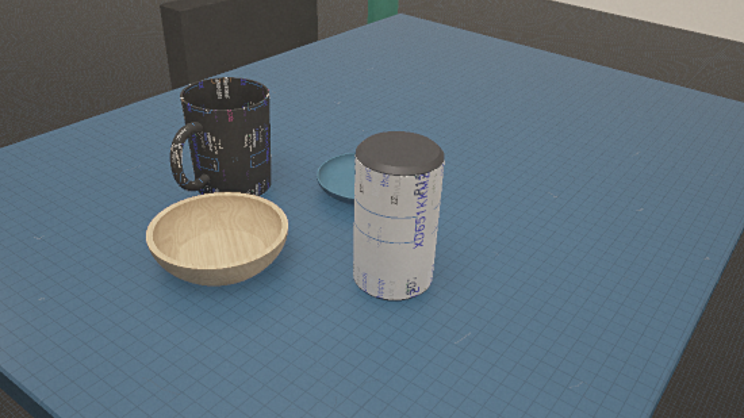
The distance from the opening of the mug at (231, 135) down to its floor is 3.7 in.
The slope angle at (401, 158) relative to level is 0 degrees.
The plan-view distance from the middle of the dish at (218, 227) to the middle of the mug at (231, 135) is 4.9 in.
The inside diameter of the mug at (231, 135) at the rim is 3.0 in.
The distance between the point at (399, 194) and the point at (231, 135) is 8.2 in.
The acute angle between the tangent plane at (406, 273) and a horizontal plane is 90 degrees.
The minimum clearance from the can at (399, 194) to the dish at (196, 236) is 2.3 in.
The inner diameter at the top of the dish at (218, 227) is 4.1 in.
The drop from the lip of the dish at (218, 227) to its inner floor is 1.1 in.
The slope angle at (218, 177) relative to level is 88 degrees.
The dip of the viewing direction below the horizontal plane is 32 degrees.
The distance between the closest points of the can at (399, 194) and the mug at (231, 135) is 5.7 in.
